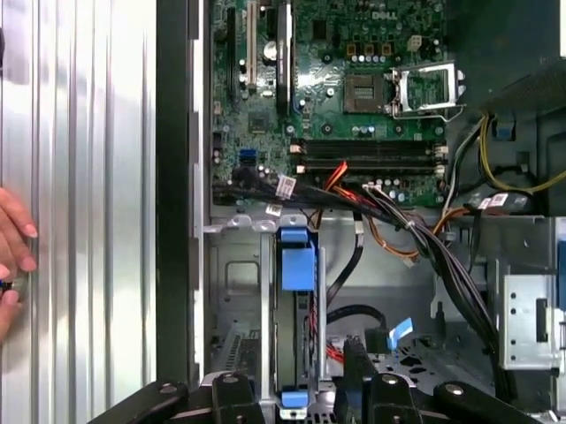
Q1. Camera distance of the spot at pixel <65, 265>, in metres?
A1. 0.376 m

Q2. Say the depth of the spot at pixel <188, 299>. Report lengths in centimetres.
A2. 20.7 cm

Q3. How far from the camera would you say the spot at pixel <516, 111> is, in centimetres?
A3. 34.2 cm

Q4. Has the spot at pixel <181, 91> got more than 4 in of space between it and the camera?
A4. yes

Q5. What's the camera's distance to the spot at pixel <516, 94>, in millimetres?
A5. 295 mm

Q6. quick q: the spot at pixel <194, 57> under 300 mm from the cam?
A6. yes

